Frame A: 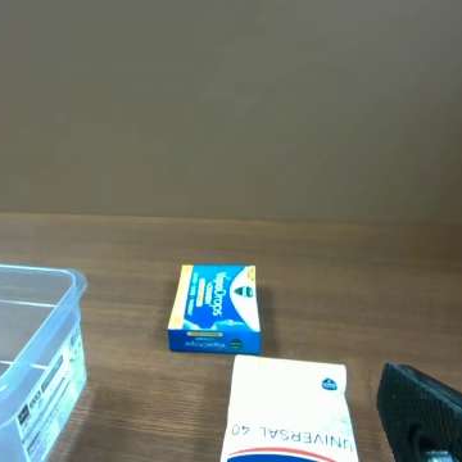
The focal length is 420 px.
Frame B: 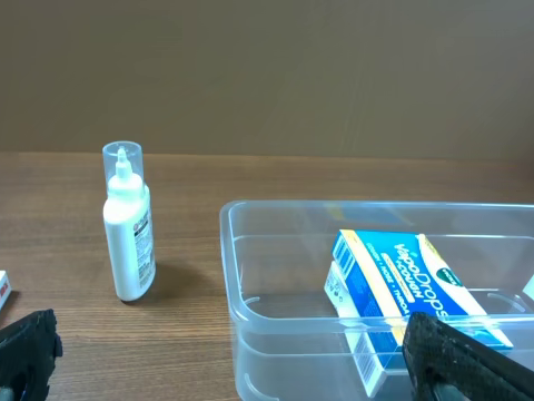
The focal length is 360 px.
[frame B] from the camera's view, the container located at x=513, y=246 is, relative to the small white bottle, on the right.
